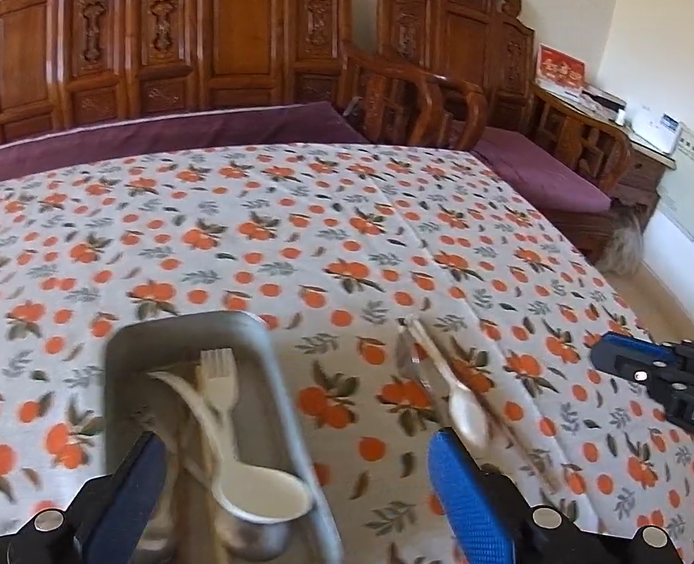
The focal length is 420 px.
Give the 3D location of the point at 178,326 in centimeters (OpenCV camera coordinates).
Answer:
(-12.6, 3.2, 29.3)

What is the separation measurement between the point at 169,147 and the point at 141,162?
0.354 m

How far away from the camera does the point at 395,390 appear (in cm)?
33.9

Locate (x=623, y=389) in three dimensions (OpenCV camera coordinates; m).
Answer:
(0.321, 0.110, 0.387)

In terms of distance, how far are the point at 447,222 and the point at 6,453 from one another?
1.905 feet

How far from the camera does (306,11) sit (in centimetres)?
112.8

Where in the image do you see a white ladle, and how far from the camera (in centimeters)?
(259, 493), 21.8 centimeters

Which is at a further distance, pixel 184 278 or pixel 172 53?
pixel 172 53

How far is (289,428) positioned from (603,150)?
148.1 centimetres

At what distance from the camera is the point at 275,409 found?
11.73 inches

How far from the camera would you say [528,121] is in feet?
4.968

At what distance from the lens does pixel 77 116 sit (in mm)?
1018

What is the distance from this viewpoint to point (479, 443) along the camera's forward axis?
0.996 feet

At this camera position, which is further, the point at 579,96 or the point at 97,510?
the point at 579,96

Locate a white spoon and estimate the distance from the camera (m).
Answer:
(465, 409), 0.315 m

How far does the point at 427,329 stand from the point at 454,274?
0.357 feet

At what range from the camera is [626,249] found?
156.4 centimetres

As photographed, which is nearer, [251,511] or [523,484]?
[251,511]

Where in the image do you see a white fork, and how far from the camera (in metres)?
(220, 385), 0.300 metres

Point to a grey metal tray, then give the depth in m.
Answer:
(293, 429), 0.240 m

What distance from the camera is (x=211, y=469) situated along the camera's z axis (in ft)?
0.833
